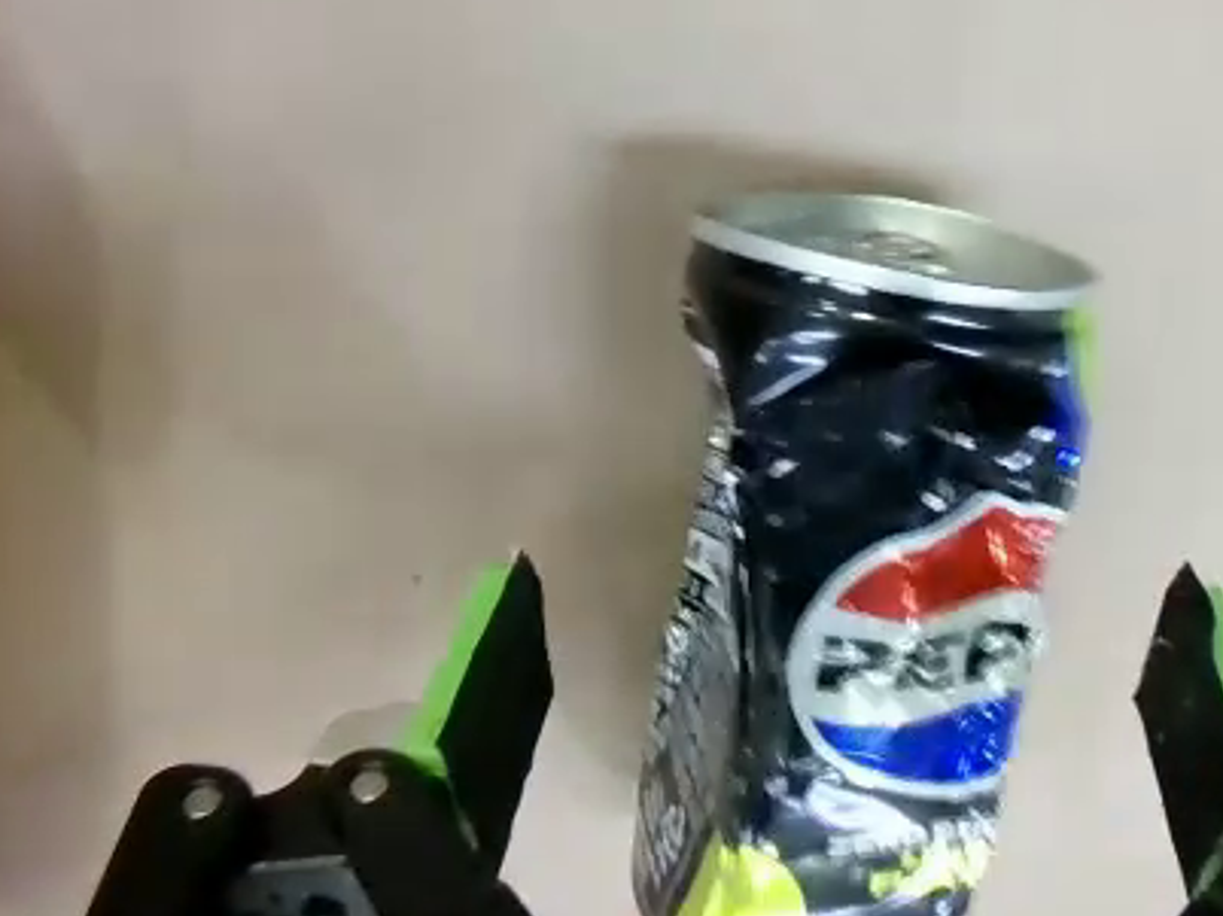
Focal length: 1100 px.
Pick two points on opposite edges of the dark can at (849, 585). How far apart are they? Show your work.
Real size ≈ 4.5 cm
Opposite edges: (687, 571), (1038, 603)
Size in the image = √((1038 - 687)² + (603 - 571)²) = 352 px
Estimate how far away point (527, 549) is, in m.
0.160
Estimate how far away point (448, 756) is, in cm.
10.5
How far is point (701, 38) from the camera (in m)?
0.147
